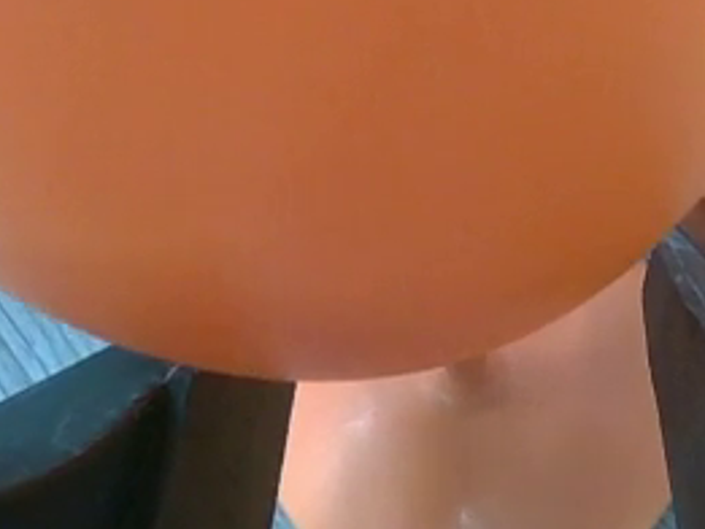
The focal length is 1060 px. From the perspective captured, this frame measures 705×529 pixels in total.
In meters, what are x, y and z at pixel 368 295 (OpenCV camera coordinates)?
(0.001, 0.002, 0.070)

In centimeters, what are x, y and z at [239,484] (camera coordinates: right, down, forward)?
(-1.2, 2.3, 11.8)

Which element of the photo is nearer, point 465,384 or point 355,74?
point 355,74

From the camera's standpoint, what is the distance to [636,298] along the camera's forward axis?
0.18 metres

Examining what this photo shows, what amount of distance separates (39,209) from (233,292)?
13mm

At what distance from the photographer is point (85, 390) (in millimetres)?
98

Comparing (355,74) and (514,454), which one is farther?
(514,454)

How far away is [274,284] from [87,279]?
0.01 m

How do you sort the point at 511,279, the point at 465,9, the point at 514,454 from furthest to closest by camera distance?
the point at 514,454
the point at 511,279
the point at 465,9

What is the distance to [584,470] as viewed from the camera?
17.2cm

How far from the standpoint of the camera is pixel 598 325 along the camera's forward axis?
0.18 meters

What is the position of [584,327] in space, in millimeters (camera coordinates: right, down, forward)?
(40, 11, 182)

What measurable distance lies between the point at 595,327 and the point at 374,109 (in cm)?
13.7

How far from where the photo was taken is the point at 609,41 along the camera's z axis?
0.05m

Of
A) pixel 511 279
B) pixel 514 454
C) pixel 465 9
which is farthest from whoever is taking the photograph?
pixel 514 454

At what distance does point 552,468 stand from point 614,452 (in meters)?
0.01

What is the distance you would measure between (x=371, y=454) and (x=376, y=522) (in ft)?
0.04

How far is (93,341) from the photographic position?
0.20 metres

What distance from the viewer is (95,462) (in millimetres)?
80

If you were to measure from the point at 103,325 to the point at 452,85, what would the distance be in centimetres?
3.7

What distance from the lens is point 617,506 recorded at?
0.17 m

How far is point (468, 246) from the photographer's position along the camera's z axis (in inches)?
2.60
